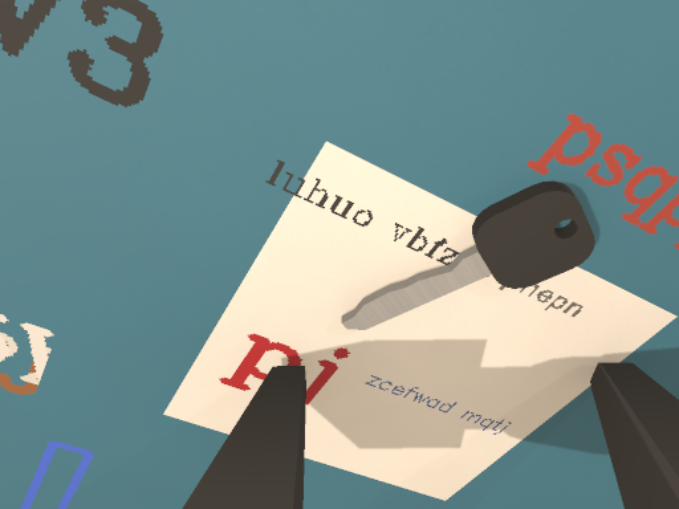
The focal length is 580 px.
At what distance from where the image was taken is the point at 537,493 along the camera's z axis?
15.8 cm

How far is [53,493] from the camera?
15.6 cm

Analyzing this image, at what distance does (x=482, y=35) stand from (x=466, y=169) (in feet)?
0.07

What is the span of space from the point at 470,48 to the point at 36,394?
0.12 m

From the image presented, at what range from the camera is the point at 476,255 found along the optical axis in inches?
4.07

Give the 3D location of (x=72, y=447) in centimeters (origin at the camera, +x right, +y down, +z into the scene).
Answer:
(-6.6, 4.7, 14.3)

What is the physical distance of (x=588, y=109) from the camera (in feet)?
0.29

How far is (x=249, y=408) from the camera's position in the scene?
0.11m

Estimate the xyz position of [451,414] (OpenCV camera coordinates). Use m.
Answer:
(0.026, 0.037, 0.136)

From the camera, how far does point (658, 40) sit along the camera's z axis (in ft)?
0.27

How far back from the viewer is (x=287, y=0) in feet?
0.26

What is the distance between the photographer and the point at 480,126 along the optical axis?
9.1 centimetres
